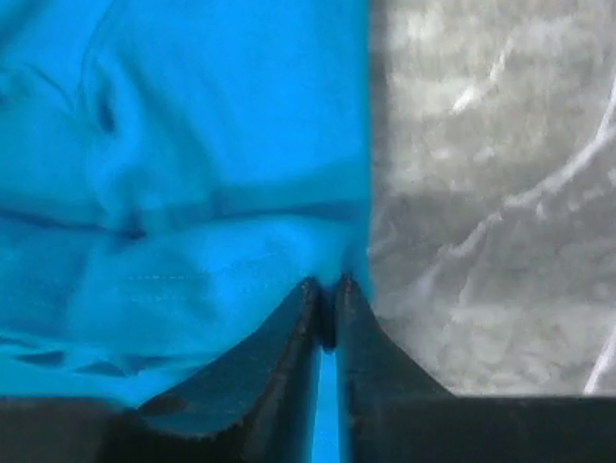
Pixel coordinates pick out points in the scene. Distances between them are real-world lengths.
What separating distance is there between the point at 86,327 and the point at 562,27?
161mm

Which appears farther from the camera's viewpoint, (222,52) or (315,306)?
(222,52)

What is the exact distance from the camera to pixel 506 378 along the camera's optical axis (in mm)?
189

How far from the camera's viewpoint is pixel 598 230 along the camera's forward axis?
172 millimetres

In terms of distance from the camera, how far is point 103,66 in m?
0.18

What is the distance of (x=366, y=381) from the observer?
8.5cm

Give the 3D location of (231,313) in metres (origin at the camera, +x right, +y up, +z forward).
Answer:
(-0.020, -0.022, 0.169)

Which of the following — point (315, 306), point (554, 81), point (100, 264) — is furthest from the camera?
point (100, 264)

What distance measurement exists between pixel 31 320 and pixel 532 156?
15.6 centimetres

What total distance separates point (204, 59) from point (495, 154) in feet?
0.29

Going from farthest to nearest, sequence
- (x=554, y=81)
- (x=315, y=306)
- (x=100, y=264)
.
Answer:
(x=100, y=264)
(x=554, y=81)
(x=315, y=306)

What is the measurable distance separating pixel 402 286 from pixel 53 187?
4.56 inches

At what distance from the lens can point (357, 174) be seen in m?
0.17

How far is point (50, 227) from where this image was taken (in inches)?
7.95

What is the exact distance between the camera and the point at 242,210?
18.2 centimetres

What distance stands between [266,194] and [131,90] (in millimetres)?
51

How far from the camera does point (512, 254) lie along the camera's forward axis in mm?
180

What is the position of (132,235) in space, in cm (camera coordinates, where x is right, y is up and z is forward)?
(-5.4, -0.1, 19.4)

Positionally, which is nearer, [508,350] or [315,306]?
[315,306]

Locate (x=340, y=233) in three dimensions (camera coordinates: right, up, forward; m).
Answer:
(0.009, -0.001, 0.169)

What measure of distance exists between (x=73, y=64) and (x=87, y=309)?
7.3 cm

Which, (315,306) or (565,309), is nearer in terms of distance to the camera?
(315,306)

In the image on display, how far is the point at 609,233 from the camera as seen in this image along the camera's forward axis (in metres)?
0.17
